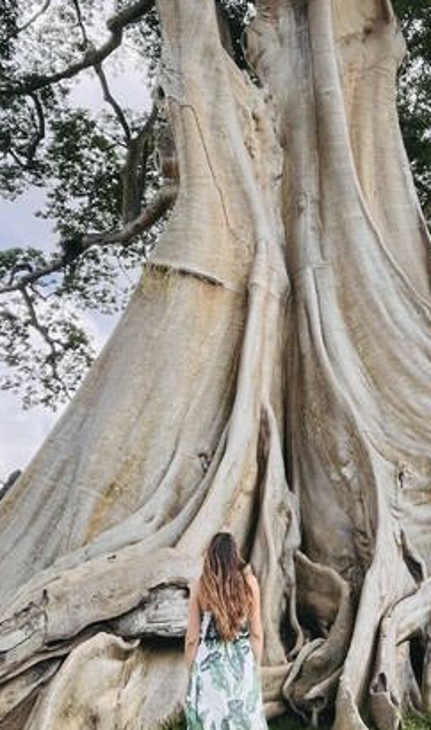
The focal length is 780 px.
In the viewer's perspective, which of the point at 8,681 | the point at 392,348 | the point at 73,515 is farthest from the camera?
the point at 392,348

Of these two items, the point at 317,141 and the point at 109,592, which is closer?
the point at 109,592

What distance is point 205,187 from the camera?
559cm

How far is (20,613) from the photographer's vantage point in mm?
3783

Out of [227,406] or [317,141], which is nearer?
[227,406]

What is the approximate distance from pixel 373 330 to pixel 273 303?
0.75m

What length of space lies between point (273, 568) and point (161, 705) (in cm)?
103

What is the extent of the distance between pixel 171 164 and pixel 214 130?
42 cm

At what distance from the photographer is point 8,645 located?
12.0 ft

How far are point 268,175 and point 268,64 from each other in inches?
56.6

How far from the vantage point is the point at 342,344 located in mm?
5517

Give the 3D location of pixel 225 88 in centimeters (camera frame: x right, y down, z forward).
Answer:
(8, -218, 593)

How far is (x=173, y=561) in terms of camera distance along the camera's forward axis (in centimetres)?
402

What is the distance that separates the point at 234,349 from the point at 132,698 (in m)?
2.27

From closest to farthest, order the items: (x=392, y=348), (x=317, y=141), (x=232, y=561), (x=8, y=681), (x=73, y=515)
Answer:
(x=232, y=561)
(x=8, y=681)
(x=73, y=515)
(x=392, y=348)
(x=317, y=141)

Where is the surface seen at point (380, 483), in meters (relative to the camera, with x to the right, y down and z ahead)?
(1.01, 0.71, 4.82)

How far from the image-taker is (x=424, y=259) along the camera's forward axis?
634 centimetres

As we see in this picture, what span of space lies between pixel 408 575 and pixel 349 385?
1.26 m

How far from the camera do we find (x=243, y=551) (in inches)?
188

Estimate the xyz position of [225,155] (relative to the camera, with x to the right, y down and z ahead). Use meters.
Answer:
(0.07, -1.58, 5.73)

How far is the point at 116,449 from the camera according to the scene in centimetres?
469

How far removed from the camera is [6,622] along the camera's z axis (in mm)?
3783
